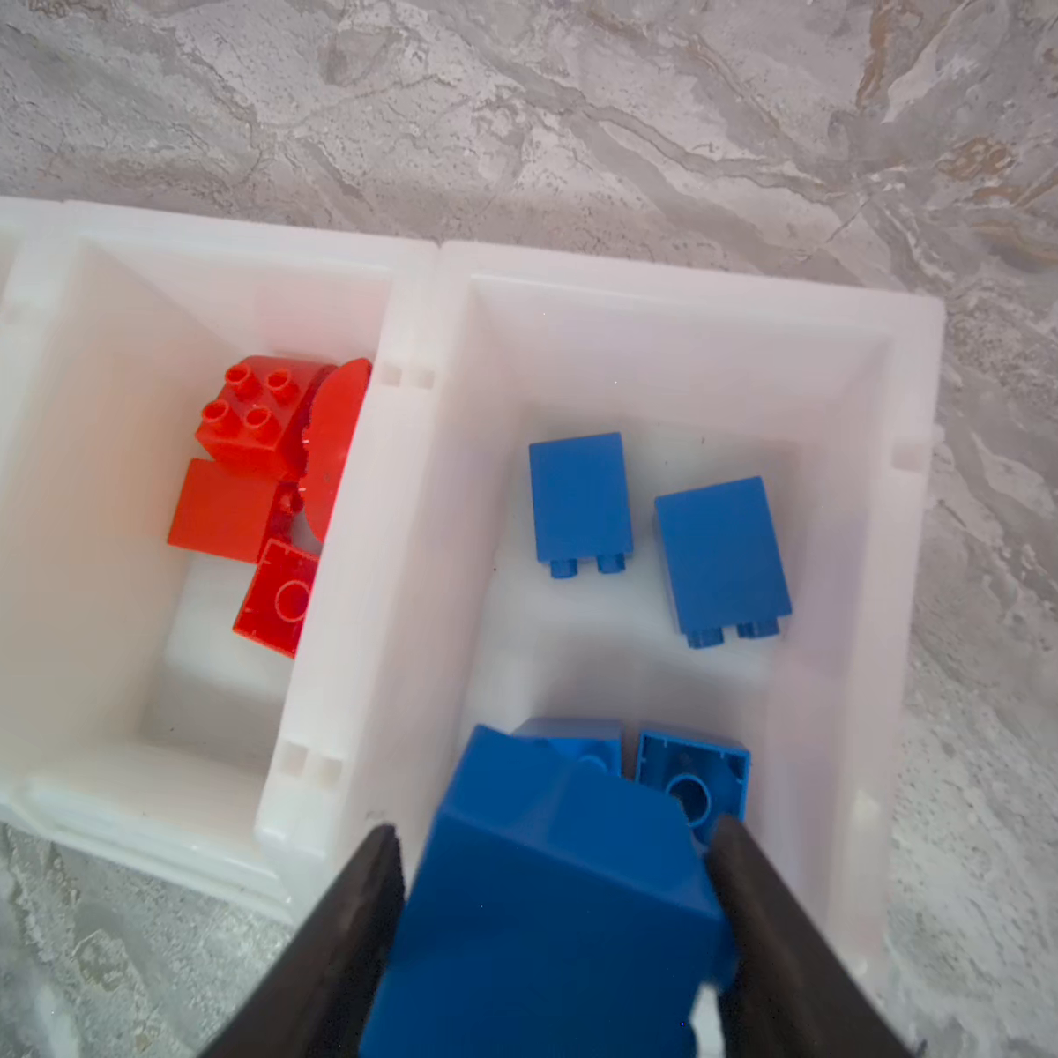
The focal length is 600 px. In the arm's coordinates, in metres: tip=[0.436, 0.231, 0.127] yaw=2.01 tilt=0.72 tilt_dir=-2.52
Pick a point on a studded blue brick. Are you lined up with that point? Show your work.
Studded blue brick: pixel (562, 935)
Where the gripper would land if lowered straight down: (546, 854)
Gap right in the picture ~ 0.006 m
Gap up in the picture ~ -0.003 m
Picture right, in the arm's axes = (cos(yaw), sin(yaw)) = (cos(2.01), sin(2.01)) = (-0.425, 0.905)
Picture up, in the arm's axes = (-sin(yaw), cos(yaw)) = (-0.905, -0.425)
Move = gap right * picture right + gap up * picture up = 0.006 * (-0.425, 0.905) + (-0.003) * (-0.905, -0.425) = (0.000, 0.007) m
New position = tip + move = (0.436, 0.231) + (0.000, 0.007) = (0.436, 0.238) m
Distance to move = sqrt(0.000**2 + 0.007**2) = 0.007 m
Lined up (within 0.02 m)? 0.007 < 0.02, so yes
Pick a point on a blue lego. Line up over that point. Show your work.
Blue lego: pixel (716, 523)
Where the gripper would land if lowered straight down: (546, 854)
Gap right in the picture ~ 0.039 m
Gap up in the picture ~ 0.066 m
Picture right, in the arm's axes = (cos(yaw), sin(yaw)) = (cos(2.01), sin(2.01)) = (-0.425, 0.905)
Picture up, in the arm's axes = (-sin(yaw), cos(yaw)) = (-0.905, -0.425)
Move = gap right * picture right + gap up * picture up = 0.039 * (-0.425, 0.905) + 0.066 * (-0.905, -0.425) = (-0.076, 0.007) m
New position = tip + move = (0.436, 0.231) + (-0.076, 0.007) = (0.360, 0.238) m
Distance to move = sqrt((-0.076)**2 + 0.007**2) = 0.076 m
Lined up already (within 0.02 m)? 0.076 >= 0.02, so no
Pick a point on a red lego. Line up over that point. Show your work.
Red lego: pixel (251, 428)
Where the gripper would land if lowered straight down: (546, 854)
Gap right in the picture ~ -0.110 m
Gap up in the picture ~ 0.100 m
Picture right, in the arm's axes = (cos(yaw), sin(yaw)) = (cos(2.01), sin(2.01)) = (-0.425, 0.905)
Picture up, in the arm's axes = (-sin(yaw), cos(yaw)) = (-0.905, -0.425)
Move = gap right * picture right + gap up * picture up = -0.110 * (-0.425, 0.905) + 0.100 * (-0.905, -0.425) = (-0.044, -0.142) m
New position = tip + move = (0.436, 0.231) + (-0.044, -0.142) = (0.392, 0.089) m
Distance to move = sqrt((-0.044)**2 + (-0.142)**2) = 0.149 m
Lined up already (within 0.02 m)? 0.149 >= 0.02, so no
